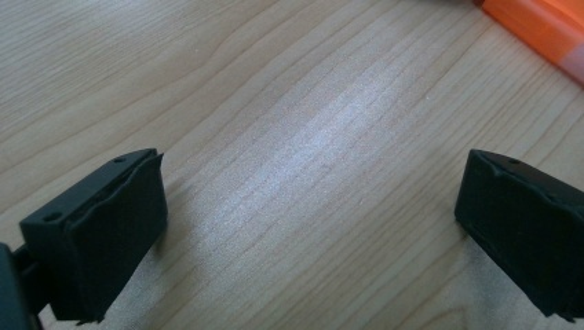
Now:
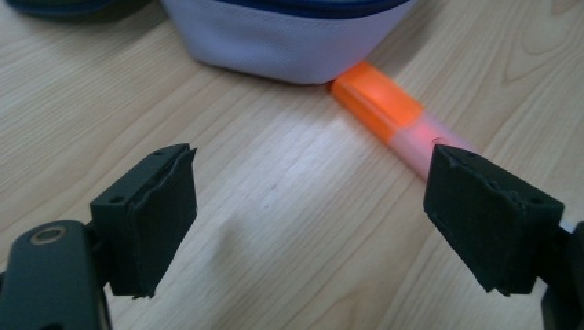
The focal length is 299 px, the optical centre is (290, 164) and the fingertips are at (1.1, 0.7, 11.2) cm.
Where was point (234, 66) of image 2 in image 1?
out of view
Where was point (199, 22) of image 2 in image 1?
out of view
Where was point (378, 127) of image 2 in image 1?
[547, 41]
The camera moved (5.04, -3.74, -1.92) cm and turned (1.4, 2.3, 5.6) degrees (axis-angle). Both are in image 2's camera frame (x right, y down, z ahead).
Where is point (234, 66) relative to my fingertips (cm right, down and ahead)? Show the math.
Match in image 1: out of view, so can't triangulate
Depth ≈ 15.3 cm
Right of the camera = (x − centre x) × depth / focal length = (234 − 290) × 15.3 / 299 = -2.9 cm
Down from the camera = (y − centre y) × depth / focal length = (66 − 164) × 15.3 / 299 = -5.0 cm
From the fingertips = (right, down, depth) − fingertips = (-2.9, -5.0, 15.3) − (1.1, 0.7, 11.2) = (-4.0, -5.7, 4.1) cm
Between the fingers? no
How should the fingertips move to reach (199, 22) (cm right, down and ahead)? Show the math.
Match in image 1: out of view, so can't triangulate
Depth ≈ 14.6 cm
Right of the camera = (x − centre x) × depth / focal length = (199 − 290) × 14.6 / 299 = -4.4 cm
Down from the camera = (y − centre y) × depth / focal length = (22 − 164) × 14.6 / 299 = -6.9 cm
From the fingertips = (right, down, depth) − fingertips = (-4.4, -6.9, 14.6) − (1.1, 0.7, 11.2) = (-5.5, -7.6, 3.4) cm
Between the fingers? no
